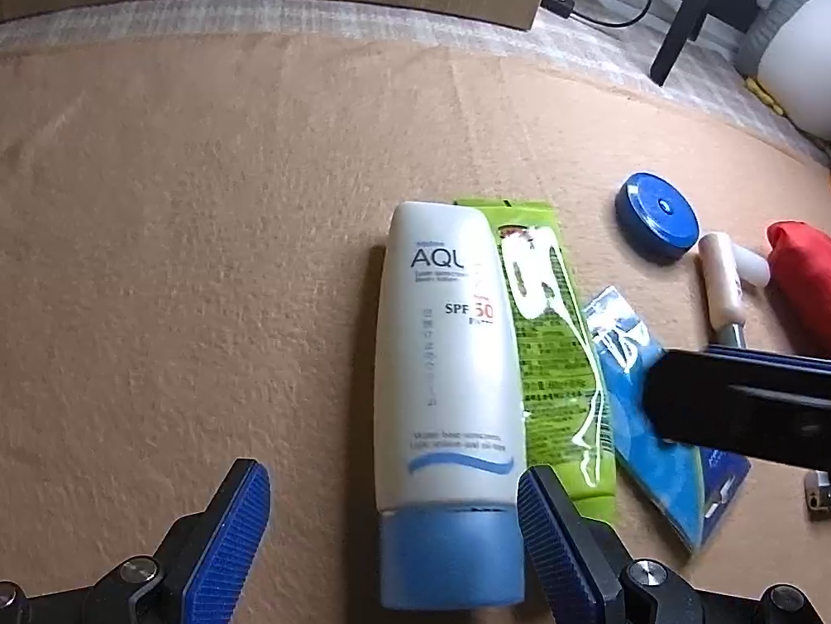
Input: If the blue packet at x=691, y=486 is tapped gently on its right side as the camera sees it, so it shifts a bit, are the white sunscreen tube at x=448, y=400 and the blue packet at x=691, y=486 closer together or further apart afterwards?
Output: closer together
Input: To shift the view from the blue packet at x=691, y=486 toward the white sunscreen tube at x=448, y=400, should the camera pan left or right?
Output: left
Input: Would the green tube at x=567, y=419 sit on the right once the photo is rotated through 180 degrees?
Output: no
